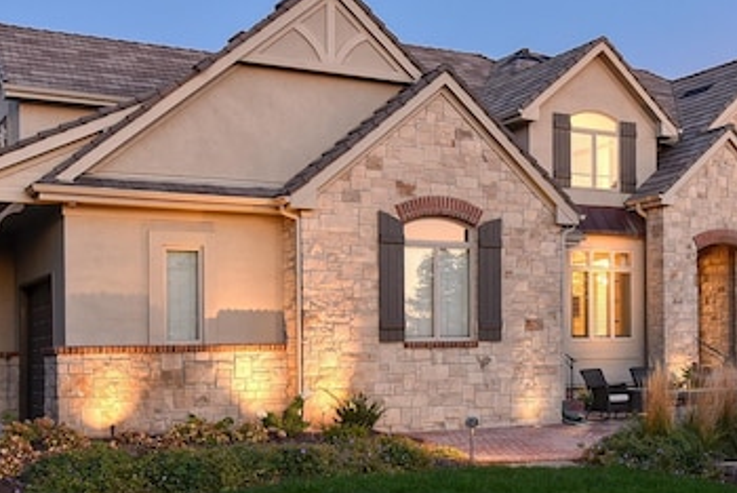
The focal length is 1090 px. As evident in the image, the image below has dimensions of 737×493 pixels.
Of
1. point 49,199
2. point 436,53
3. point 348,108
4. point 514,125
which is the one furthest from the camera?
point 436,53

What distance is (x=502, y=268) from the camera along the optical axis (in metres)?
18.2

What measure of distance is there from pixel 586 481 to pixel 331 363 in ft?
18.6

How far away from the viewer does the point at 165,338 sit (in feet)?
55.3

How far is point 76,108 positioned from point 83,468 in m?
8.74

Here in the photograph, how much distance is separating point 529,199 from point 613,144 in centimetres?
536

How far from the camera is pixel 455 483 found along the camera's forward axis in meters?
11.8

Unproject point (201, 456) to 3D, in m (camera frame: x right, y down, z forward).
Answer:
(-1.87, 2.35, 12.43)

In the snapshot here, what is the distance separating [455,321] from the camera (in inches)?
709

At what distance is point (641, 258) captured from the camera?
23.0 metres

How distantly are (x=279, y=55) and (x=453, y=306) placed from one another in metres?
5.02

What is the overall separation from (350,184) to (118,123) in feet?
11.8

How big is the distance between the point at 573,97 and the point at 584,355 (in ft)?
17.6

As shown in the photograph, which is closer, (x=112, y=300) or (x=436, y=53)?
(x=112, y=300)

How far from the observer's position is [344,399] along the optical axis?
662 inches

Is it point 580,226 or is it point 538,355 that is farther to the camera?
point 580,226

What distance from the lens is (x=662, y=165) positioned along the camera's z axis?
23425 mm

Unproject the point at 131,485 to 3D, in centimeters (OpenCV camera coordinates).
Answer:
(-250, 254, 1182)

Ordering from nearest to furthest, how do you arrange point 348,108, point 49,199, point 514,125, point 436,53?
point 49,199
point 348,108
point 514,125
point 436,53

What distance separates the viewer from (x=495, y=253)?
59.5 ft

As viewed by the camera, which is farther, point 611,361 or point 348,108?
point 611,361

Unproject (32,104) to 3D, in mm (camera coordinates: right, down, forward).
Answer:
(-5634, -2391, 18994)

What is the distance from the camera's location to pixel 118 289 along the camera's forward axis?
16585mm
